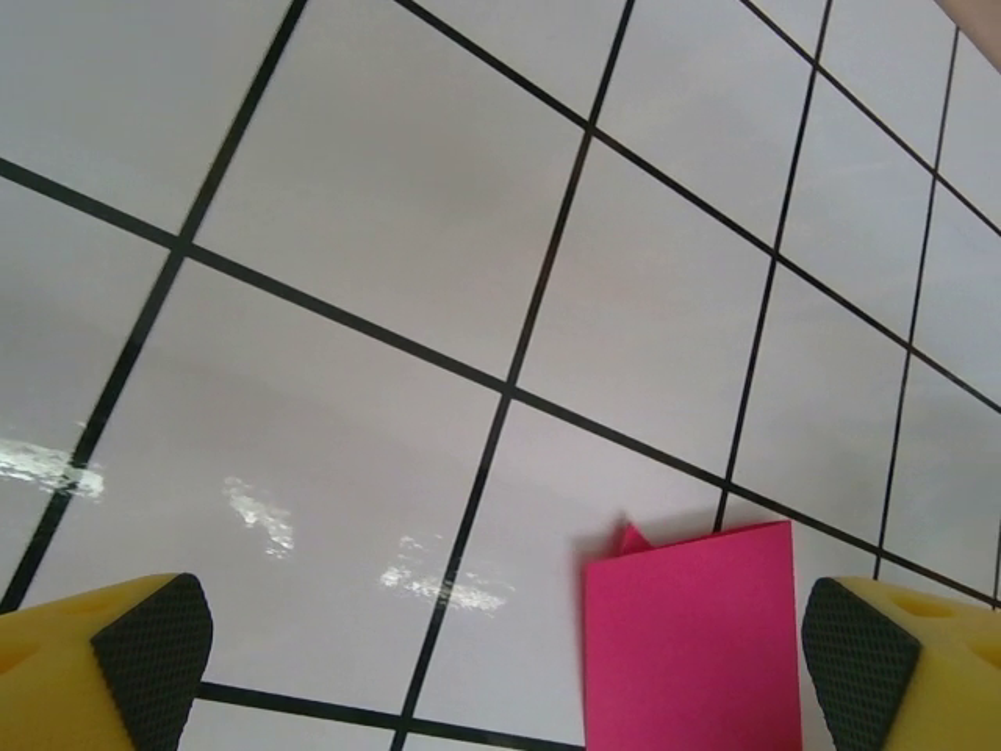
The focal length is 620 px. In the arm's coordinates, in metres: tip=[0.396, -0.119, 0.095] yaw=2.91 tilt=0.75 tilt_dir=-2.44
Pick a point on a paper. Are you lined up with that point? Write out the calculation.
Paper: pixel (688, 642)
Going straight down, the gripper lands at: (350, 537)
Offset right in the image ≈ 0.117 m
Offset up in the image ≈ -0.041 m
Image right, in the arm's axes = (cos(yaw), sin(yaw)) = (cos(2.91), sin(2.91)) = (-0.973, 0.230)
Image up, in the arm's axes = (-sin(yaw), cos(yaw)) = (-0.230, -0.973)
Move = offset right · image right + offset up · image up = 0.117 · (-0.973, 0.230) + (-0.041) · (-0.230, -0.973) = (-0.104, 0.067) m
New position = tip + move = (0.396, -0.119) + (-0.104, 0.067) = (0.292, -0.052) m
Distance to move = √((-0.104)² + 0.067²) = 0.124 m
Lined up (within 0.02 m)? 0.124 ≥ 0.02, so no
